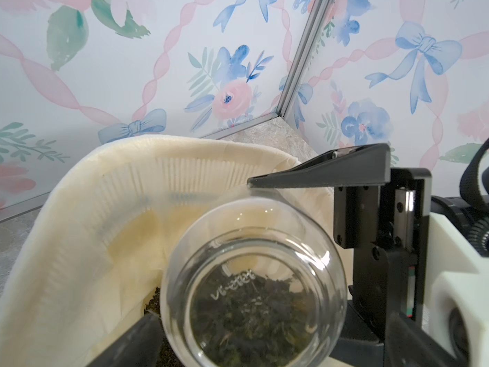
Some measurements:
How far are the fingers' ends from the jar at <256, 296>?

14 millimeters

